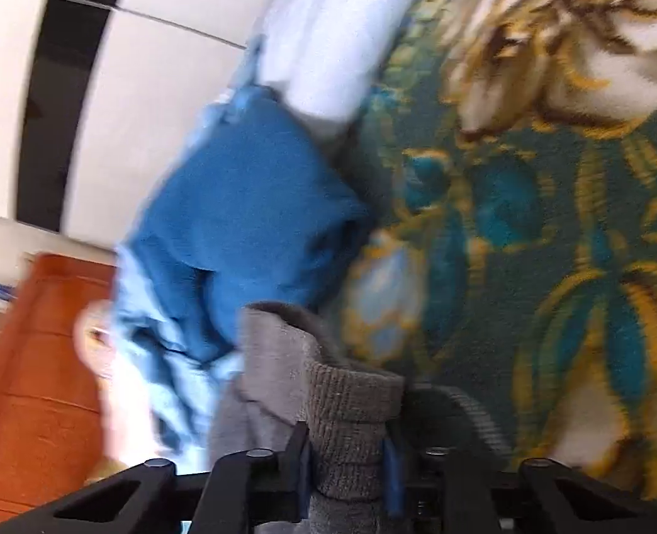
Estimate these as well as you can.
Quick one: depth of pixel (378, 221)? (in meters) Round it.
0.26
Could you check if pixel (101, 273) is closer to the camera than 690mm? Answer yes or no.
no
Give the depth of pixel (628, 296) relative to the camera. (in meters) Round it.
0.10
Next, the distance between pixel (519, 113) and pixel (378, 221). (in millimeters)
112
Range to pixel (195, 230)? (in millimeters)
343
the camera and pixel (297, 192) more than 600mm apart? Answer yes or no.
no
